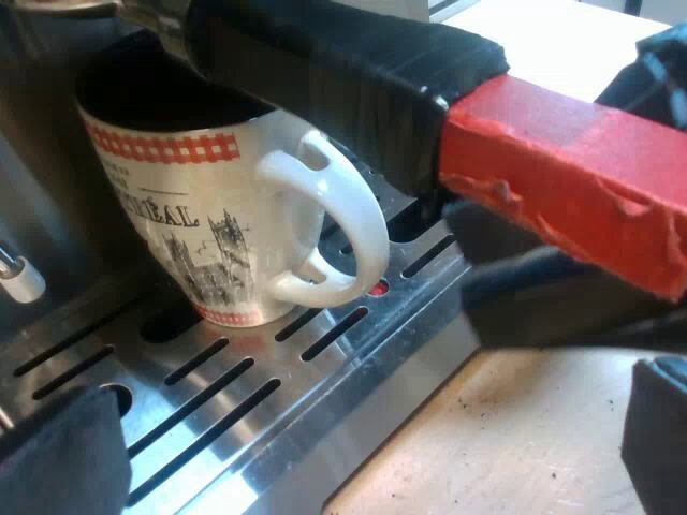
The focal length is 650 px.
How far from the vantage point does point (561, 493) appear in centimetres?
26.3

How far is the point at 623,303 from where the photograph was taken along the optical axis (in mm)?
150

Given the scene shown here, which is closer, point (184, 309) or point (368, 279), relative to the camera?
point (368, 279)

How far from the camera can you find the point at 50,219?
254 mm

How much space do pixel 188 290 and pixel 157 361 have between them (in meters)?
0.030

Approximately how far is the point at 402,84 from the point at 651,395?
6.7 cm

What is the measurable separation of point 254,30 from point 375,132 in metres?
0.036

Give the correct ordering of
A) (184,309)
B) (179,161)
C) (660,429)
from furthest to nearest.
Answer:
(184,309) → (179,161) → (660,429)

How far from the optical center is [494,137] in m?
0.107

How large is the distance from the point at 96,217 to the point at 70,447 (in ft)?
0.602

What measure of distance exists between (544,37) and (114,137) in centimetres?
48.1

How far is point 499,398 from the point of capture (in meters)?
0.297

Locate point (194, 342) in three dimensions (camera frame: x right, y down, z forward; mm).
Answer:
(-62, 27, 257)

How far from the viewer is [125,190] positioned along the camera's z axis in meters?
0.211

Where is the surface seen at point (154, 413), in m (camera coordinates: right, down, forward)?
(-0.071, 0.050, 0.233)

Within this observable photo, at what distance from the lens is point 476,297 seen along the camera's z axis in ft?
0.587

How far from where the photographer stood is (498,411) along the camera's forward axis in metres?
0.292

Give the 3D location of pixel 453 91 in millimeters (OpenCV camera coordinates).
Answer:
(17, -32, 113)

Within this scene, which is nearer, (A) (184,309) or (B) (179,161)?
(B) (179,161)

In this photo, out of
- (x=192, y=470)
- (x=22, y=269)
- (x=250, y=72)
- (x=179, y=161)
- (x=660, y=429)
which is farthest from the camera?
(x=22, y=269)

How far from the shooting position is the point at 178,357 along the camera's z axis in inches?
9.93

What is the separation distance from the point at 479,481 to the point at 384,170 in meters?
0.182

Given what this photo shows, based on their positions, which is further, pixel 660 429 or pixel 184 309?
pixel 184 309
